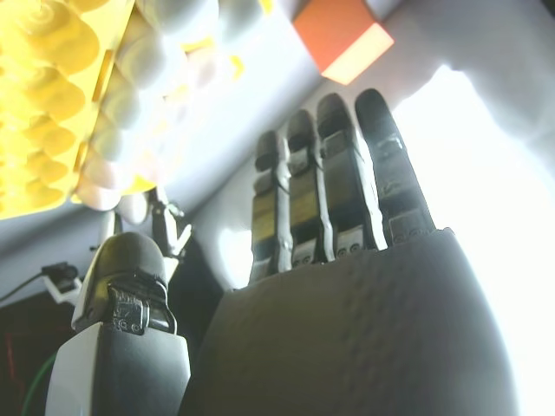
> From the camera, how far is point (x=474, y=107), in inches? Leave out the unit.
14.1
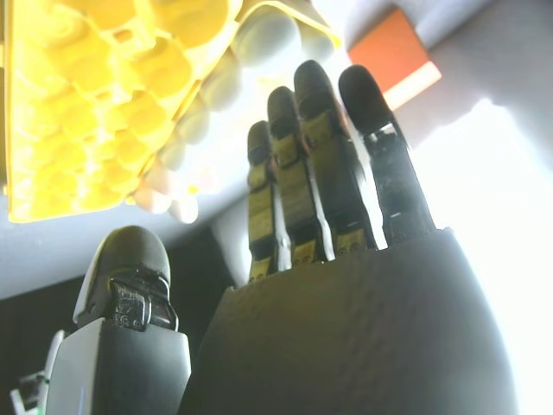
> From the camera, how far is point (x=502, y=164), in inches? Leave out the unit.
14.8
